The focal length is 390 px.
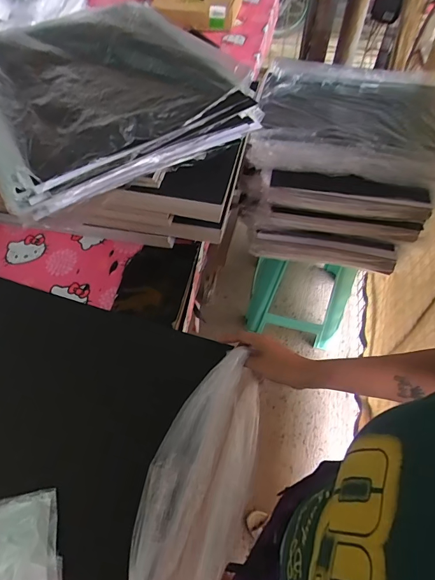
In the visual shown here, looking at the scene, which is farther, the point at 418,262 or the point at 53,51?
the point at 418,262

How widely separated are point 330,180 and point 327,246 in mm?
185

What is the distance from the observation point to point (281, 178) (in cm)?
106.6

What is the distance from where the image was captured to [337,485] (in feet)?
1.043

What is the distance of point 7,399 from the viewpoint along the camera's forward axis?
2.061 feet

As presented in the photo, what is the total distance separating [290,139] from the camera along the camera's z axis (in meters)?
1.036

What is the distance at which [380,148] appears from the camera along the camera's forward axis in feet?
3.381

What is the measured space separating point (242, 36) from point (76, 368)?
4.485 feet

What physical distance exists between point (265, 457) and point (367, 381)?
1072mm

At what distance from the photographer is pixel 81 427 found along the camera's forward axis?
0.626m

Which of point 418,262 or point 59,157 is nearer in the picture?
point 59,157

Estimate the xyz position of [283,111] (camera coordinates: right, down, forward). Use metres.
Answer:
(0.189, -0.518, 1.173)

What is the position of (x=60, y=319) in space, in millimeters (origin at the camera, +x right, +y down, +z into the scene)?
(-290, 56, 697)

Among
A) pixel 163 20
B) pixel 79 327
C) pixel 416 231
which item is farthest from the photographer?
pixel 416 231

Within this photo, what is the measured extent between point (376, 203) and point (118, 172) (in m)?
0.672

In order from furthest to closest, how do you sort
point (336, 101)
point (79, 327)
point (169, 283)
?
point (336, 101) > point (169, 283) > point (79, 327)

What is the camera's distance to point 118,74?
0.752 metres

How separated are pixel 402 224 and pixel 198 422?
0.820 metres

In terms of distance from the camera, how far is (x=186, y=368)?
2.267 feet

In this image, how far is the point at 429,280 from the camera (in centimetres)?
118.4

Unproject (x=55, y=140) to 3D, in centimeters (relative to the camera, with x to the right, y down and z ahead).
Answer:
(-26.6, -24.3, 63.1)

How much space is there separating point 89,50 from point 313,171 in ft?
1.964

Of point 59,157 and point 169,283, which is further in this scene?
point 169,283
